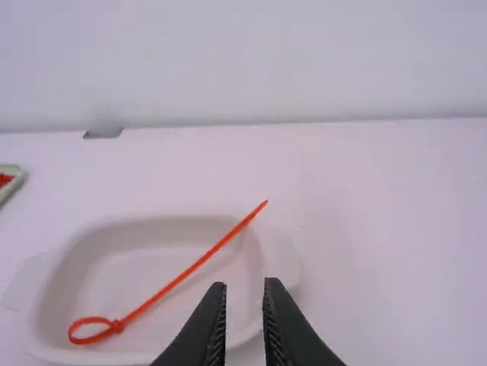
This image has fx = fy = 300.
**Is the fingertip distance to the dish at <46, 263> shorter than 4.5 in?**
no

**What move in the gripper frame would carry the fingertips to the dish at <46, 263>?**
left 6.8 in; down 3.9 in; forward 5.2 in

